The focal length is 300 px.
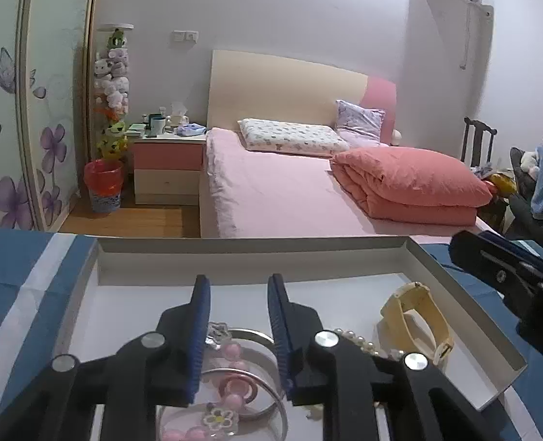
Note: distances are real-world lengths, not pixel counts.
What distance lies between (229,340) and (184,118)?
189.1 cm

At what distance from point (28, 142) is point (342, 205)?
143.8 centimetres

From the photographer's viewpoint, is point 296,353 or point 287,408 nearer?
point 296,353

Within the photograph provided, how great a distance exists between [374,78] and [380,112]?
0.912 feet

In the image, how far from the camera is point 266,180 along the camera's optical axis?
1.319 meters

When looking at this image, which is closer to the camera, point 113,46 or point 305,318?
point 305,318

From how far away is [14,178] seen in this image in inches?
37.08

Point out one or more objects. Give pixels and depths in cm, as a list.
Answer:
- shallow white tray (473, 327): 21.8 cm

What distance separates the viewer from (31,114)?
98.7 centimetres

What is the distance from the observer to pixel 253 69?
183.4 cm

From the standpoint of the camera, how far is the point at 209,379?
0.512ft

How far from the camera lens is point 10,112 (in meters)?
0.832

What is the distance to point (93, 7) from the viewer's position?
4.407 feet

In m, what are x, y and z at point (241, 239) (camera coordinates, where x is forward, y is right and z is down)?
(0.262, -0.026, 0.017)

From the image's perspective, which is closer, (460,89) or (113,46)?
(113,46)

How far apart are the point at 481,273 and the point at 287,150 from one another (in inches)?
64.32

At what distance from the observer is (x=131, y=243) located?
0.232 metres

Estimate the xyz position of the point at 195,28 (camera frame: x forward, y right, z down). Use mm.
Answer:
(1658, -482, -1294)
